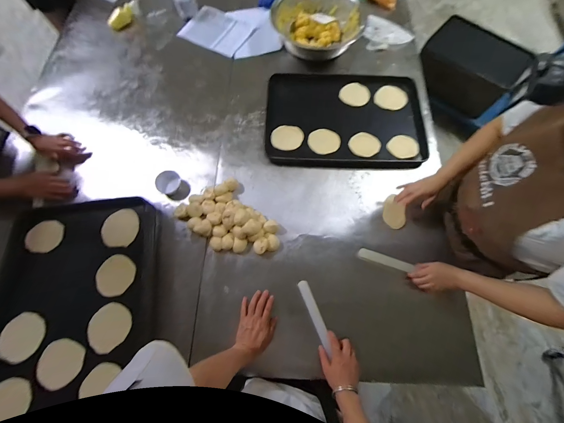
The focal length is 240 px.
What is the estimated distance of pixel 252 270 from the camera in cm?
73.9

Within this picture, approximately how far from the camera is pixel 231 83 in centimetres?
97.1

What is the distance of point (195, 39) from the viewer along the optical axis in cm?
105.4

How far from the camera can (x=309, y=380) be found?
641 mm

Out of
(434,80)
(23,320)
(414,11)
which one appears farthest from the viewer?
(414,11)

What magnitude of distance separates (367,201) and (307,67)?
24.50 inches

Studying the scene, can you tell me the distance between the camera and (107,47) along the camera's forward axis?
3.637ft

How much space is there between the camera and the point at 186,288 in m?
0.705

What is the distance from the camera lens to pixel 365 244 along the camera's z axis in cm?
79.7

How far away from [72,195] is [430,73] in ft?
6.808

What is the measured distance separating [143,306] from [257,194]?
46.5 cm

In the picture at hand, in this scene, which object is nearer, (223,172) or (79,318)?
(79,318)

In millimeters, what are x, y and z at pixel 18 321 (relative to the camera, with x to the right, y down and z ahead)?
(-651, 273, 601)

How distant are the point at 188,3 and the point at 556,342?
2468 mm

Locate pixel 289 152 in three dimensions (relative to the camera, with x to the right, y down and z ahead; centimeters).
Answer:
(2.7, -21.1, 87.1)

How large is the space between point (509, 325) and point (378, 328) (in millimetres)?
1127

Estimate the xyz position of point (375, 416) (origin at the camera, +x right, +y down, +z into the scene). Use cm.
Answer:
(46.7, 102.0, 120.8)

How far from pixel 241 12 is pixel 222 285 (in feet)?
3.940

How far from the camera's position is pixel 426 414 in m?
1.211

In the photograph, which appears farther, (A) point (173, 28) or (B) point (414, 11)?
(B) point (414, 11)

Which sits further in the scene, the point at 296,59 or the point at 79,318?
the point at 296,59

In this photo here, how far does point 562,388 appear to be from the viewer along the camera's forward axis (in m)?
1.240

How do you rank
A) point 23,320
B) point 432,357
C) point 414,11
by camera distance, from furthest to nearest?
point 414,11, point 432,357, point 23,320
